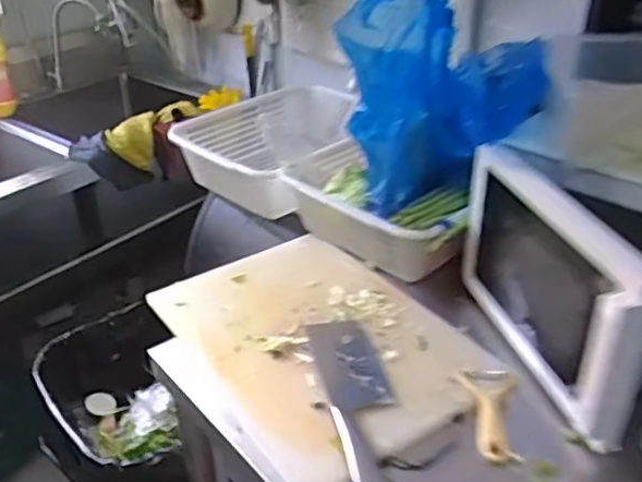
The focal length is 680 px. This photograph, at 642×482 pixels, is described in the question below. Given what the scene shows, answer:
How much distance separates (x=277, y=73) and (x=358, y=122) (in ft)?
2.796

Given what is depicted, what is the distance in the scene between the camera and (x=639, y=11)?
1.187 metres

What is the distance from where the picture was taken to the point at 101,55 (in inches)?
85.40

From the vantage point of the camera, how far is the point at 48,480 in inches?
68.29

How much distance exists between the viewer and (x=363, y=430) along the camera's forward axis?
2.784 ft

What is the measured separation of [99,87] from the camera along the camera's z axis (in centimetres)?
212.1

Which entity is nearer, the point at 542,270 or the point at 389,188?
the point at 542,270

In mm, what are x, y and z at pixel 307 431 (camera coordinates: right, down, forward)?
(-19, 239, 855)

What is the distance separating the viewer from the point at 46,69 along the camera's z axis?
6.817 ft

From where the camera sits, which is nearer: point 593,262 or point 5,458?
point 593,262

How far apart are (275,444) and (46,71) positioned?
1670 millimetres

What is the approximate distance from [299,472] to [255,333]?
240 mm

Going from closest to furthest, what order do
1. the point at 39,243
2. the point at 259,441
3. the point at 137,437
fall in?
1. the point at 259,441
2. the point at 137,437
3. the point at 39,243

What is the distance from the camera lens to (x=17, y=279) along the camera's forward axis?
1660 mm

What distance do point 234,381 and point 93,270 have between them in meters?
1.601

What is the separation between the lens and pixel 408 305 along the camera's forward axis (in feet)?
3.421

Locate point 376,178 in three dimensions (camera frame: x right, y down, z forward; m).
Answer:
(0.090, -0.104, 1.132)

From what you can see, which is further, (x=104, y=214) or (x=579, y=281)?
(x=104, y=214)

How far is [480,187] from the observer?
1001 mm

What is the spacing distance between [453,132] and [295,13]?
782 mm

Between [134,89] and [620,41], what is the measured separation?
1602 mm

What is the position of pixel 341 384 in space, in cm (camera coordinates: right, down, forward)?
(2.5, 18.7, 88.9)

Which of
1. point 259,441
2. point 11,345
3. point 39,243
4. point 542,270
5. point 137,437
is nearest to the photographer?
point 259,441
